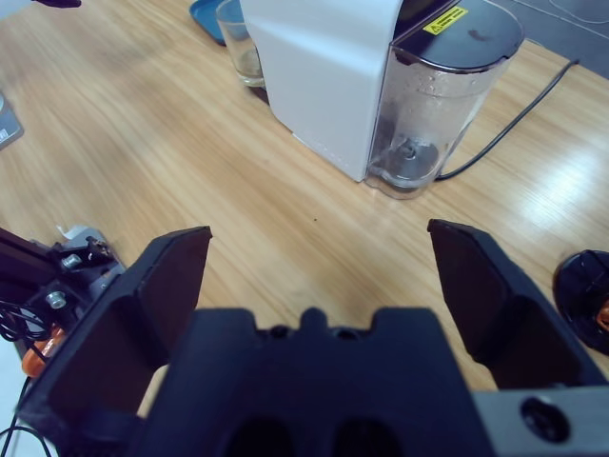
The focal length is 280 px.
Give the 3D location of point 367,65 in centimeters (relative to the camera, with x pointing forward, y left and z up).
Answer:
(22.5, -4.4, 14.1)

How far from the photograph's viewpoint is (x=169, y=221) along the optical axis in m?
0.35

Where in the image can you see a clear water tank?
(433, 106)

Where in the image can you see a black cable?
(515, 122)

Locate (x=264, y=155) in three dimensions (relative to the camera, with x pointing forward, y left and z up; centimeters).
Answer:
(38.4, 6.6, 11.8)

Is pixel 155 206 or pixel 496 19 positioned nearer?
pixel 496 19

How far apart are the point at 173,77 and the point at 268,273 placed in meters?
0.39

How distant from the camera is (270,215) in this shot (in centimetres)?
34.3

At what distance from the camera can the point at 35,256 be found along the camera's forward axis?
0.26 meters

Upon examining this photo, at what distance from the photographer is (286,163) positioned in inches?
14.82

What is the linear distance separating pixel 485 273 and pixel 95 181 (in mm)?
463

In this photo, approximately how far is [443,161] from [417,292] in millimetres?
145

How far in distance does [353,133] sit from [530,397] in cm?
28.6

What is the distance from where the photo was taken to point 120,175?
15.02 inches

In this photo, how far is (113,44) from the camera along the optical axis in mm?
517

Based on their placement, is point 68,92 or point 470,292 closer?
point 470,292

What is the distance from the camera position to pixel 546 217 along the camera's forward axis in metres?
0.32

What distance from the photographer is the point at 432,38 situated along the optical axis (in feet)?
0.67

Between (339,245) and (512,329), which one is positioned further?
(339,245)

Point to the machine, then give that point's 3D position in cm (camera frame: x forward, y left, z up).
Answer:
(319, 71), at (27.0, -0.7, 16.4)
